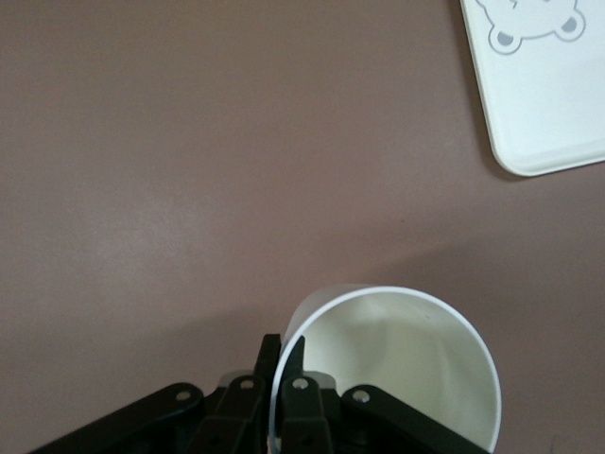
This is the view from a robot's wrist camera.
Would you say the spot at pixel column 129, row 280 is behind the cup near column 397, row 369, depth-wise, from the camera's view? Answer yes or no. Answer: Yes
For this image, is the tray near column 539, row 114 less than 7 inches away from the camera? Answer yes or no. Answer: No
Estimate the distance that separates the tray near column 539, row 114 and the spot at pixel column 173, row 15. Tell me briefly. Answer: Roughly 13.9 inches.
From this vantage point, how far off is the spot at pixel column 89, row 386? Tell me briefly. Answer: 13.1 inches, roughly.
The spot at pixel column 497, row 268 is how far from the camera? Tell me briefly. Answer: Roughly 13.5 inches.
Along the viewing direction, how far away is the spot at pixel column 8, row 224? Tell me briefly. Answer: Roughly 13.1 inches from the viewpoint.
